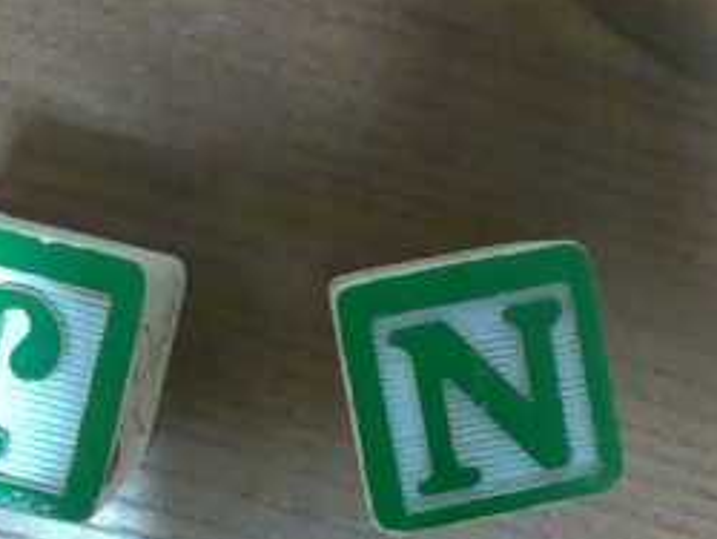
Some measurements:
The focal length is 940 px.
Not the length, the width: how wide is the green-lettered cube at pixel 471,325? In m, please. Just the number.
0.029
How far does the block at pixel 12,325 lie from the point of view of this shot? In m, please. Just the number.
0.100
